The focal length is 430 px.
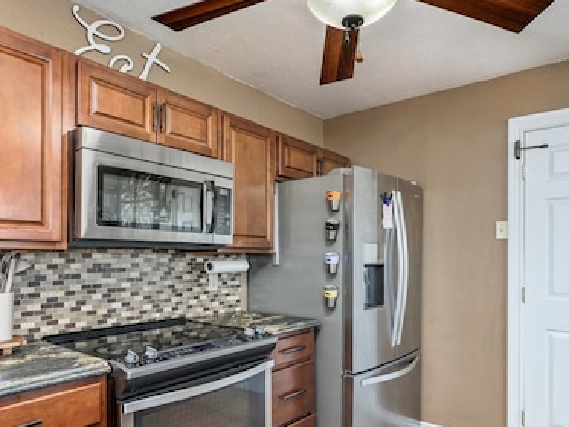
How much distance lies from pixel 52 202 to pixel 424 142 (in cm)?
246

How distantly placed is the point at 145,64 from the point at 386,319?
199cm

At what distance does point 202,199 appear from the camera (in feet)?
6.97

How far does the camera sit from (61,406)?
1.34 metres

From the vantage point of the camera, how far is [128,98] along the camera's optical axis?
1.98 m

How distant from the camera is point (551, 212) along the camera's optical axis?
2589mm

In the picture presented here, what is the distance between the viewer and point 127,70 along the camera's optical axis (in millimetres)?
2316

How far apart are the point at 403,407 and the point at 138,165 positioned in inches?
86.5

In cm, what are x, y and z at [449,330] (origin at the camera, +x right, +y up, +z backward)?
(114, -81, -289)

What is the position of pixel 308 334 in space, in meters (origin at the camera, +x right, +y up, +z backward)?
(0.14, -0.70, -2.40)

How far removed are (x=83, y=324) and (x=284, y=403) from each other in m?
1.09

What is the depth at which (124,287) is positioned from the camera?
2.22 m

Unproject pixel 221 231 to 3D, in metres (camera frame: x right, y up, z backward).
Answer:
(-0.32, -0.10, -2.22)

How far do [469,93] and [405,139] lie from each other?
512mm

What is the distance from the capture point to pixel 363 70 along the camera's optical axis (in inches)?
110

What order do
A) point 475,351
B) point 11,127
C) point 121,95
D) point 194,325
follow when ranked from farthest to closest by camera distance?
point 475,351
point 194,325
point 121,95
point 11,127

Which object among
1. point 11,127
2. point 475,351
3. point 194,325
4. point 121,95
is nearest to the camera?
point 11,127

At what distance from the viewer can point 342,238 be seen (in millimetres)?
2397

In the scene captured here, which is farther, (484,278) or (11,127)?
(484,278)

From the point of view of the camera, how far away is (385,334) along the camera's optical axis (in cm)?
254

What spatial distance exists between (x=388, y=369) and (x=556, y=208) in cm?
140

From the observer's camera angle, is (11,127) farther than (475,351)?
No
